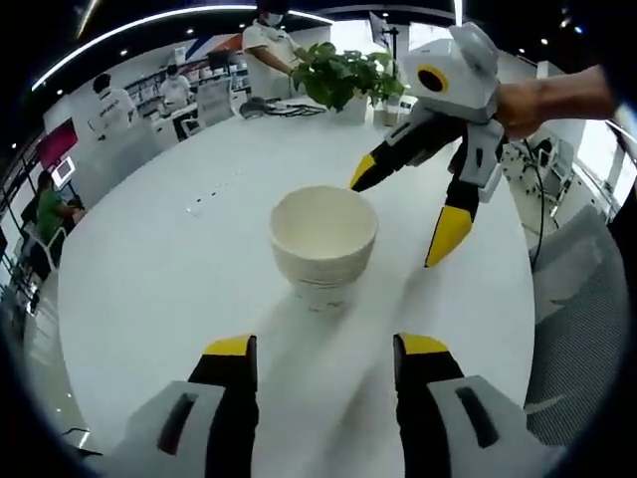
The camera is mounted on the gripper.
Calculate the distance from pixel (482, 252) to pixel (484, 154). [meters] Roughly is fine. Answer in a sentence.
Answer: The distance of pixel (482, 252) from pixel (484, 154) is about 0.20 meters.
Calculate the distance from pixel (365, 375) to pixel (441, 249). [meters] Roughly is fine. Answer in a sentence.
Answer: The distance of pixel (365, 375) from pixel (441, 249) is about 0.13 meters.
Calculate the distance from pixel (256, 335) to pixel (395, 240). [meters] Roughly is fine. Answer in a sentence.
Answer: The distance of pixel (256, 335) from pixel (395, 240) is about 0.21 meters.
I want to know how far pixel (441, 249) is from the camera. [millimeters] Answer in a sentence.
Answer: From the viewpoint of this photo, pixel (441, 249) is 129 millimeters away.
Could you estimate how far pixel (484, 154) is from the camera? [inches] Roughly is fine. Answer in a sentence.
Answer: The camera sees pixel (484, 154) at a depth of 5 inches.
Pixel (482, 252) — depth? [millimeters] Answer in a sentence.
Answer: The depth of pixel (482, 252) is 257 millimeters.
